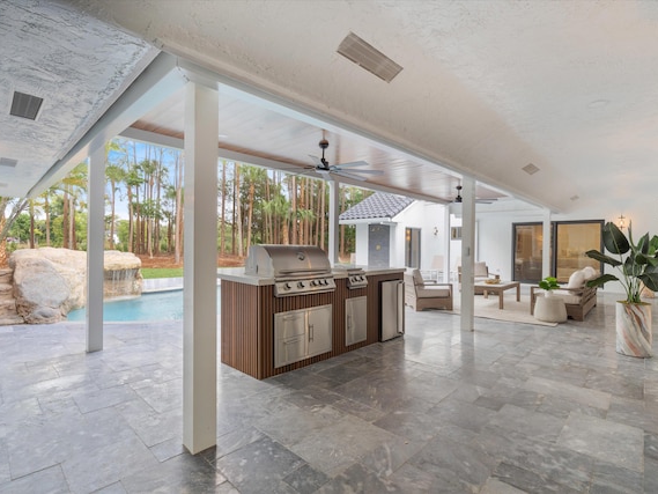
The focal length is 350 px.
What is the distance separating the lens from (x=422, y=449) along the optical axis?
2239 millimetres

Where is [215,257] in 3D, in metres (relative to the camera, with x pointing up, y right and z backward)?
(-0.07, -0.76, -2.32)

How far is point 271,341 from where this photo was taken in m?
3.53

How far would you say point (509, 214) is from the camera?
11453mm

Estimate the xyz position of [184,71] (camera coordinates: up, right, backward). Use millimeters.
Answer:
(1067, -879, -2111)

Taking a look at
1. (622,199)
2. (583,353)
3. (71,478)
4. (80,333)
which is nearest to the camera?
(71,478)

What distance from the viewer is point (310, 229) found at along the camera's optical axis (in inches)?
645

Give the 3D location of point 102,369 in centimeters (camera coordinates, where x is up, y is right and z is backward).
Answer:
(-131, -242, -370)

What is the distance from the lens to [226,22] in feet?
6.56

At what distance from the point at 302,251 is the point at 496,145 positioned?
10.3ft

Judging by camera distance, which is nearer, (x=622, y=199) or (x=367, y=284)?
(x=367, y=284)

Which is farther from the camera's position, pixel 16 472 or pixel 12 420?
pixel 12 420

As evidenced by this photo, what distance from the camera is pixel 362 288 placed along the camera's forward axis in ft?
15.2

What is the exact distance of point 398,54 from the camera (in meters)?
2.76

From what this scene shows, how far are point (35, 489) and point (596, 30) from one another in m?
4.60

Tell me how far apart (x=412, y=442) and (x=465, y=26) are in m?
2.93

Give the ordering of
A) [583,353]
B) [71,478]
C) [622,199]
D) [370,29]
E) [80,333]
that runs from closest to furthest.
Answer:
1. [71,478]
2. [370,29]
3. [583,353]
4. [80,333]
5. [622,199]

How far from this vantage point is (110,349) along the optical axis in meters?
4.39

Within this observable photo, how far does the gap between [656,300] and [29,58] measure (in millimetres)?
12182

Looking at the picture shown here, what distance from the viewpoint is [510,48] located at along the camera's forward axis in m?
2.75

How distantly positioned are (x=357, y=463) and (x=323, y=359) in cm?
197

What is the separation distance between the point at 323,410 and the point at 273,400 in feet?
1.51

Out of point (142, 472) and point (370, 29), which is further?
point (370, 29)
